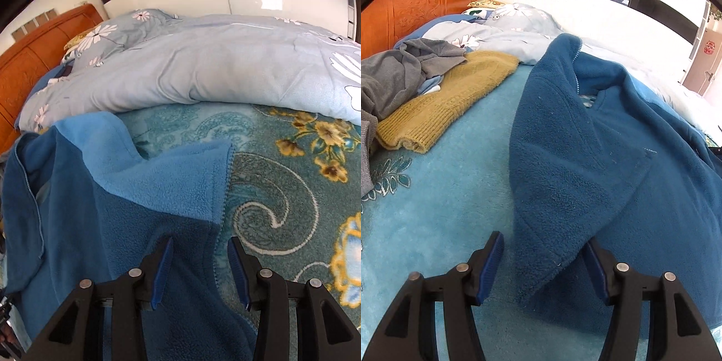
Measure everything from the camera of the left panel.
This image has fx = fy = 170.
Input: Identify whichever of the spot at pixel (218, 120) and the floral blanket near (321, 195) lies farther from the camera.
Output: The spot at pixel (218, 120).
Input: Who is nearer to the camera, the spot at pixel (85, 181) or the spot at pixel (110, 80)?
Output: The spot at pixel (85, 181).
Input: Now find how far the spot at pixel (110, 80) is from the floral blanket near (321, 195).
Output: 39.8 cm.
